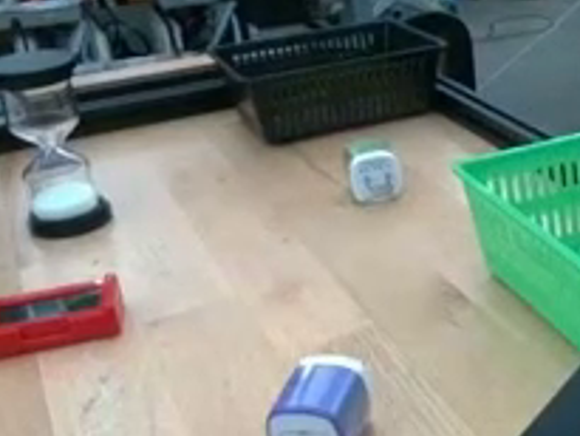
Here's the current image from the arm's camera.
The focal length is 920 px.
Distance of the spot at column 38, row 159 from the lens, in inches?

23in.

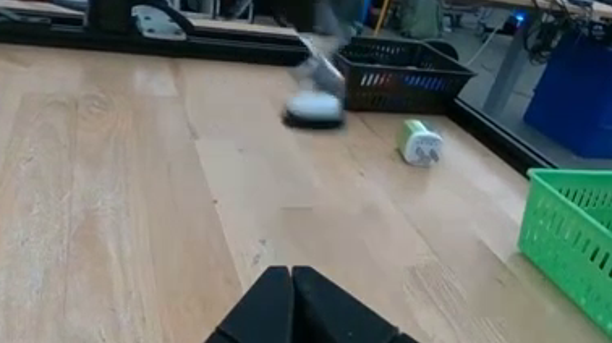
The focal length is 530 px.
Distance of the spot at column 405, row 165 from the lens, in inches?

19in.

